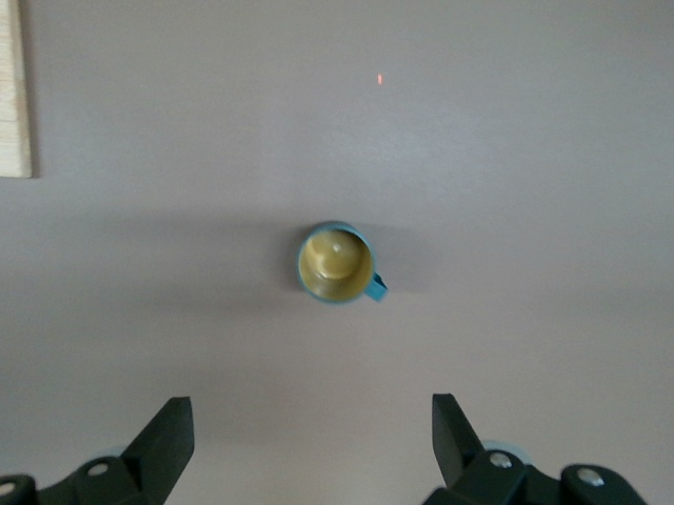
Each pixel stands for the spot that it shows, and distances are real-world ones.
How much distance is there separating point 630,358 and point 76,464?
767mm

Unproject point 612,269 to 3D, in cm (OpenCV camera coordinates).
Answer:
(35.1, 2.0, 51.9)

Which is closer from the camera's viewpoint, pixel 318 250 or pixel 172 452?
pixel 172 452

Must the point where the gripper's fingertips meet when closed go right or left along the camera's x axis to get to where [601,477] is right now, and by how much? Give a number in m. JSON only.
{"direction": "right", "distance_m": 0.071}

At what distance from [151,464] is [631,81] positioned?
23.77 inches

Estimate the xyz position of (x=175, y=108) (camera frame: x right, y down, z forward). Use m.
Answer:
(-0.194, -0.172, 0.479)

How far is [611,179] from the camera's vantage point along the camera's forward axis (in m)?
0.50

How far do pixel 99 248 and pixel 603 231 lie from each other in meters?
0.63

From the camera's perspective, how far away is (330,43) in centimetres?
46.9

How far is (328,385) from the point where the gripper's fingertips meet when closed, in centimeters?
39.4

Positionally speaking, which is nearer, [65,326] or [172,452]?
[172,452]

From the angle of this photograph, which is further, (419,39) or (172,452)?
(419,39)

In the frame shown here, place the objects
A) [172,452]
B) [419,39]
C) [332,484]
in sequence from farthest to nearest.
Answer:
1. [332,484]
2. [419,39]
3. [172,452]

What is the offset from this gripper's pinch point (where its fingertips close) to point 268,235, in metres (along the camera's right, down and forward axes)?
(-0.078, -0.083, 0.342)

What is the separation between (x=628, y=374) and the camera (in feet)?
1.79

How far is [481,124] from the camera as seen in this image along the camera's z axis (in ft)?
1.60

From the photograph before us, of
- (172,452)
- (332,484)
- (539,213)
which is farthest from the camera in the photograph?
(332,484)

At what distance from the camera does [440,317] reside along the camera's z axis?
527 mm

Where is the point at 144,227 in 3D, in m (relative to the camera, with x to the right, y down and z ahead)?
(-0.241, -0.033, 0.502)

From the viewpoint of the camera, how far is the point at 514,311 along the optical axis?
0.53 metres

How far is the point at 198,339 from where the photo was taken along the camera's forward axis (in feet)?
1.73

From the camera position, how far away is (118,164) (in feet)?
1.60

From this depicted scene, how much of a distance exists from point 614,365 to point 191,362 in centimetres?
56.4

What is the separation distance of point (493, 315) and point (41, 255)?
1.898 ft

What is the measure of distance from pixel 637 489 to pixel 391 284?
1.538 feet

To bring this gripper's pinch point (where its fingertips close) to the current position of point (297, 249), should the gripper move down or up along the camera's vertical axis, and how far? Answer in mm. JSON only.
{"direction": "up", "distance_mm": 65}

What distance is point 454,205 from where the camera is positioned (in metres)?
0.50
